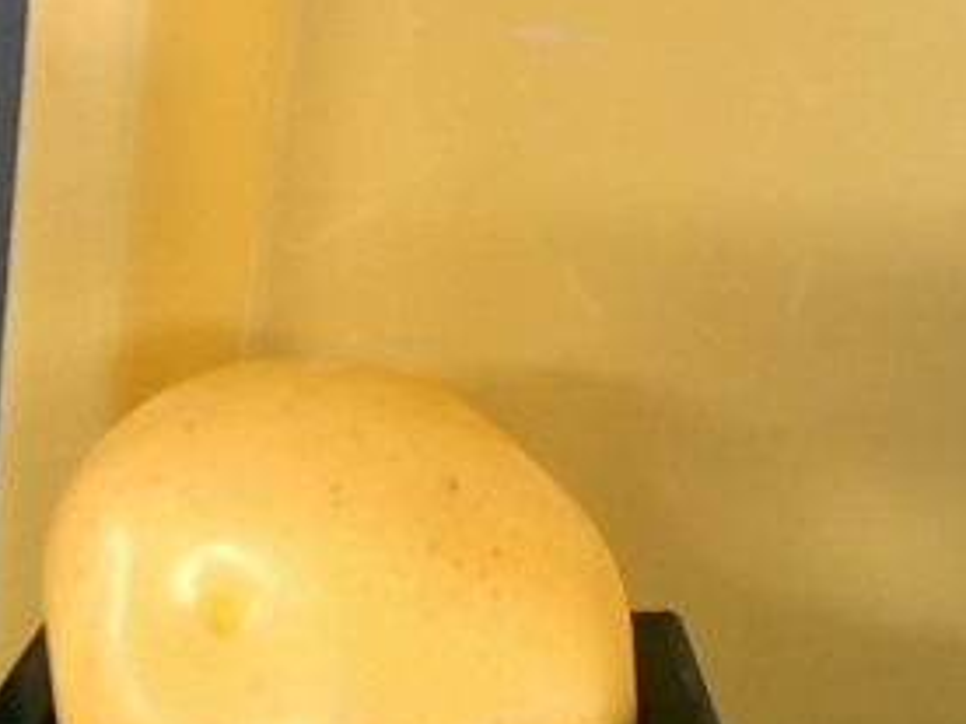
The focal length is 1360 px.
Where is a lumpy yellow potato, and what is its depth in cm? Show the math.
Pixel: (344, 666)
Opposite edges: (57, 704), (631, 704)
Size in the image = 631 - 57 = 574 px
Real size ≈ 5.4 cm
Depth = focal length · real size / size in the image = 1360 · 5.4 / 574 = 12.8 cm
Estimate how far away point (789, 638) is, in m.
0.185
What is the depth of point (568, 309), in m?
0.180
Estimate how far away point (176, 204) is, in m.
0.165
